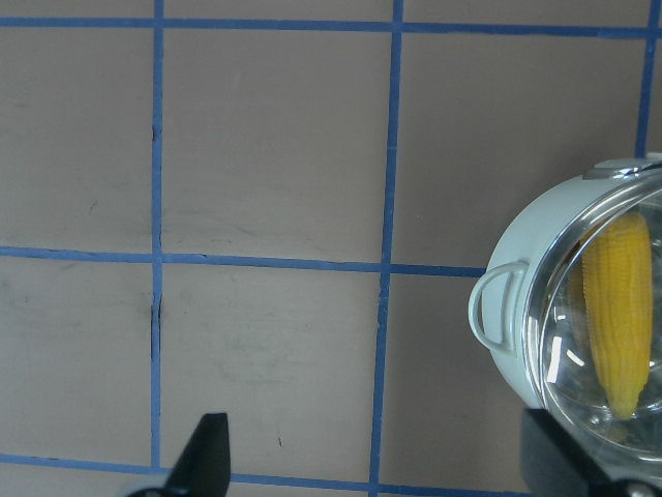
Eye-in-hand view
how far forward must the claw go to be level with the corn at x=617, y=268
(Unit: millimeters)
227 mm ahead.
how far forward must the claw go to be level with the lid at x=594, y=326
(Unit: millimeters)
246 mm ahead.
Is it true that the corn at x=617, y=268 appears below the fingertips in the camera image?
No.
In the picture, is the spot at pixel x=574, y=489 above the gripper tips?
No.
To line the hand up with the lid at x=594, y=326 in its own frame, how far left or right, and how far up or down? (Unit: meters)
Shift 0.211 m to the right and 0.034 m down.
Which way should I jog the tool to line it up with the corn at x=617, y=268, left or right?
Going by the photo, right.
